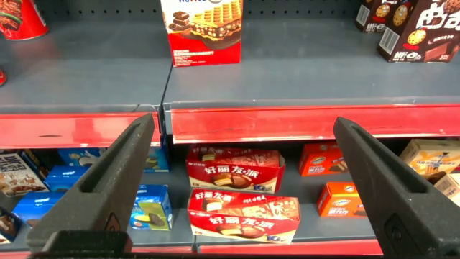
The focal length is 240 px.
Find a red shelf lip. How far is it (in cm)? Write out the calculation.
Location: (53, 130)
Opposite edges: (73, 113), (73, 147)
Span in pixels = 147 - 113 = 34 px
Real span ~ 3.9 cm
Distance = focal length * real span / span in pixels = 240 * 3.9 / 34 = 27.5 cm
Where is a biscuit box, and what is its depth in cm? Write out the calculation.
Location: (253, 216)
Opposite edges: (187, 209), (299, 221)
Span in pixels = sqrt((299 - 187)**2 + (221 - 209)**2) = 113 px
Real span ~ 22.0 cm
Distance = focal length * real span / span in pixels = 240 * 22.0 / 113 = 46.7 cm
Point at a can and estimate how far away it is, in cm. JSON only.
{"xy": [23, 25], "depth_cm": 37.8}
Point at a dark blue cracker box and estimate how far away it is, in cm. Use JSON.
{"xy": [37, 202], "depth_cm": 45.3}
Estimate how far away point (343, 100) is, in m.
0.266
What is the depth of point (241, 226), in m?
0.488
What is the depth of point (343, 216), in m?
0.565
